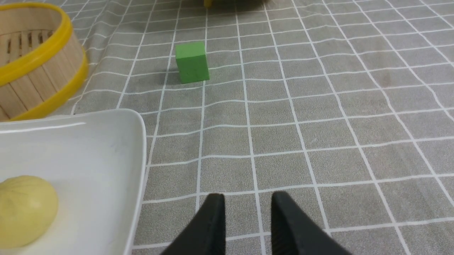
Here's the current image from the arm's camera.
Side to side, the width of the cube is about 4 cm.
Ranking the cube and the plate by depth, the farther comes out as the cube.
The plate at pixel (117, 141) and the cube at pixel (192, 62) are 13 cm apart.
